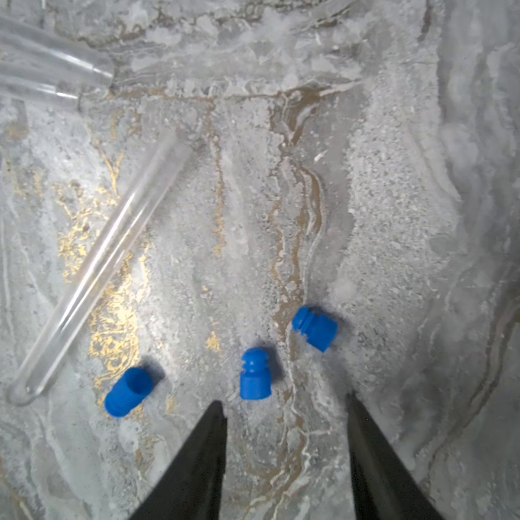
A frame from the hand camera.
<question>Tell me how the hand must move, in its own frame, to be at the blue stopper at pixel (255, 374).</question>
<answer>left by 0.7 in, down by 1.0 in and forward by 1.6 in</answer>
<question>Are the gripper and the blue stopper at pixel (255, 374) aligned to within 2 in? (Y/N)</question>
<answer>Y</answer>
